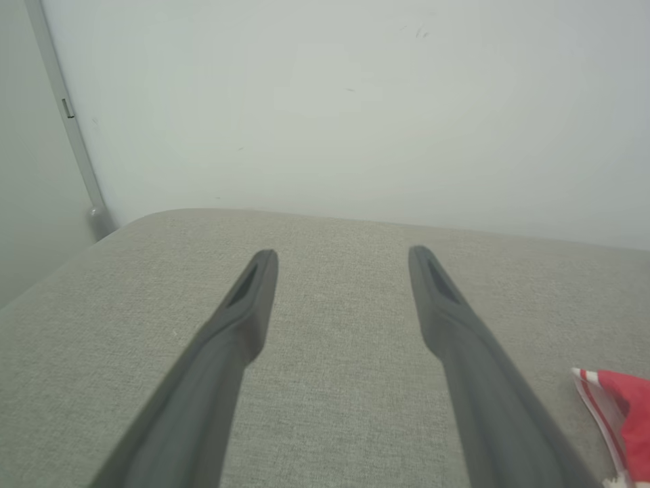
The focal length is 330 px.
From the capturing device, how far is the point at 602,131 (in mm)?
503

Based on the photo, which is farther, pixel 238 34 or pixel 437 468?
pixel 238 34

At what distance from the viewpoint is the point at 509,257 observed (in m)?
0.387

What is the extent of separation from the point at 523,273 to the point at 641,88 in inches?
16.38

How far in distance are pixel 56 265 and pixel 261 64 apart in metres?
0.573

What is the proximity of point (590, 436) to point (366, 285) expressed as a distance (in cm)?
21.1

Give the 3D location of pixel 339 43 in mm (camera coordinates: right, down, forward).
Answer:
(23, -328, 528)

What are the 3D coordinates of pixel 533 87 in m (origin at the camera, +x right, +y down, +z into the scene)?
(0.339, -0.256, 0.494)

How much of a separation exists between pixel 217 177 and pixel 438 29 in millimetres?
494

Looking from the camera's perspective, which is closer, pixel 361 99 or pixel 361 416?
pixel 361 416

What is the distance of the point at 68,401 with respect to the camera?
0.240 meters

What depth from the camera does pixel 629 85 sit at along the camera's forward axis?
0.462m

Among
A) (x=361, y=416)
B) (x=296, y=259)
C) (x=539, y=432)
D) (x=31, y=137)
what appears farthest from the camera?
(x=31, y=137)

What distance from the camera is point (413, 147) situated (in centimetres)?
58.4

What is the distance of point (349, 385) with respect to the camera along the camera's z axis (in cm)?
24.1

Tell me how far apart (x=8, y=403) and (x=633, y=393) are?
16.58 inches

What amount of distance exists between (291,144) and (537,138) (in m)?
0.443

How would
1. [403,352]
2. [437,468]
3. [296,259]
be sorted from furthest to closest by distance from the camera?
[296,259] > [403,352] > [437,468]

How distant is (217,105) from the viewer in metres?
0.625

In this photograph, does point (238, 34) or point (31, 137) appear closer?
point (238, 34)

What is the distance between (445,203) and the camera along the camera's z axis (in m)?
0.623

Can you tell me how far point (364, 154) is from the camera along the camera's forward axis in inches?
24.01

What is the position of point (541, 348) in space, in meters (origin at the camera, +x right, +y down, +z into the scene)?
(0.182, 0.088, 0.262)
